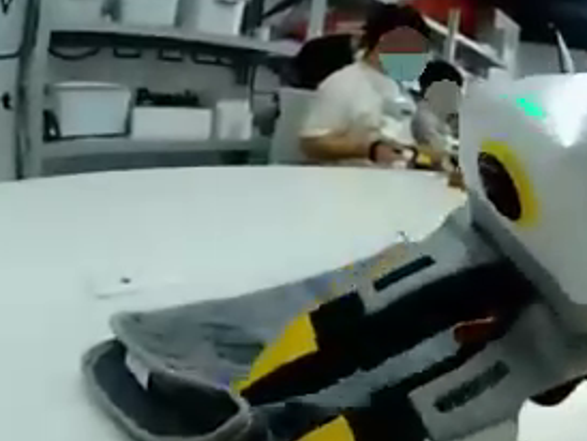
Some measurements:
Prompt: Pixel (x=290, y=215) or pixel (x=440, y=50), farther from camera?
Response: Pixel (x=440, y=50).

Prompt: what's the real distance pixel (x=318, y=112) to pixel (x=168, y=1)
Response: 98 centimetres.

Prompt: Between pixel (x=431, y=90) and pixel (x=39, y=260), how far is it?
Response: 218 centimetres.

